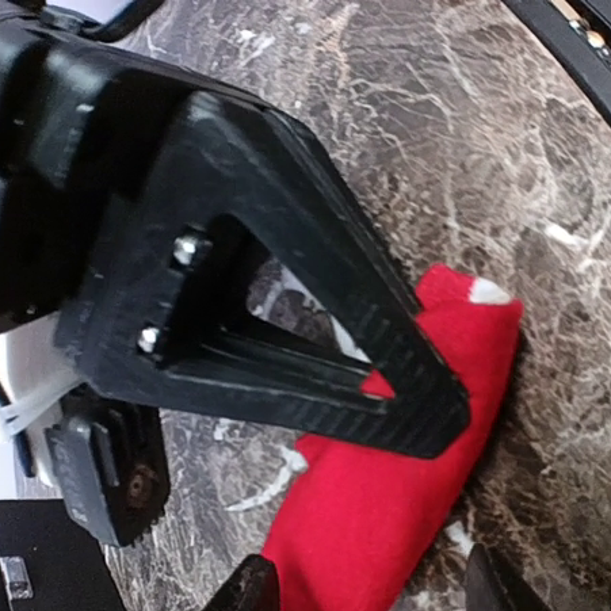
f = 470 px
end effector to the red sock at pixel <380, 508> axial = 1.5 cm
